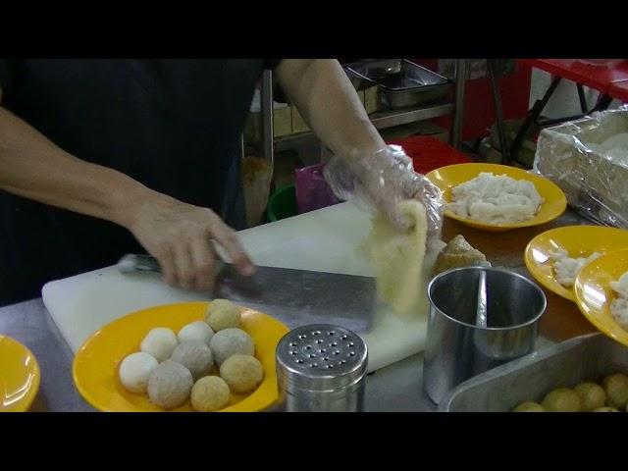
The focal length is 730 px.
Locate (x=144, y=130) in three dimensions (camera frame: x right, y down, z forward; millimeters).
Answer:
(-285, -176, 1229)

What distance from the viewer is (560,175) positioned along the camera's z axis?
1.35m

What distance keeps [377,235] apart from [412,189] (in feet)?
0.30

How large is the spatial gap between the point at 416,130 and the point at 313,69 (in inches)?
59.4

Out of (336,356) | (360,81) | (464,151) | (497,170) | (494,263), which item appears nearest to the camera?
(336,356)

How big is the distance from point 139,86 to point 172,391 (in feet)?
1.92

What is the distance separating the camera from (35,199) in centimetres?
111

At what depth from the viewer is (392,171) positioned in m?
1.17

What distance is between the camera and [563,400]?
842 mm

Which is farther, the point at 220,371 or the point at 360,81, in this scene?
the point at 360,81

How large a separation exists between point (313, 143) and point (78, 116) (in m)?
1.54

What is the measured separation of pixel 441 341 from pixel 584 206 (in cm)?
62

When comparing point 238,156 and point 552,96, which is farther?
point 552,96

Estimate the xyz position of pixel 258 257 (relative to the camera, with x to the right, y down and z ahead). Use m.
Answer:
(-0.09, 0.04, 1.19)

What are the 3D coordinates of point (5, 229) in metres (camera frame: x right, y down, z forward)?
(-0.54, -0.01, 1.28)

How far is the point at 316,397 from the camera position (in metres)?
0.72

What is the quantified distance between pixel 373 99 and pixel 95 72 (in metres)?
1.40

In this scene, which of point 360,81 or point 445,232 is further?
point 360,81

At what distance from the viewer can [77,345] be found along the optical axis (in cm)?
97

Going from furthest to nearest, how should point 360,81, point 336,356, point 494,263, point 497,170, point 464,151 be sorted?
point 464,151 > point 360,81 > point 497,170 > point 494,263 > point 336,356

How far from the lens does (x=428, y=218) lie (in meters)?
1.11

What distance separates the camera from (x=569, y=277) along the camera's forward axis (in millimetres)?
1055

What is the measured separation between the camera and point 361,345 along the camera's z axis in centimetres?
76
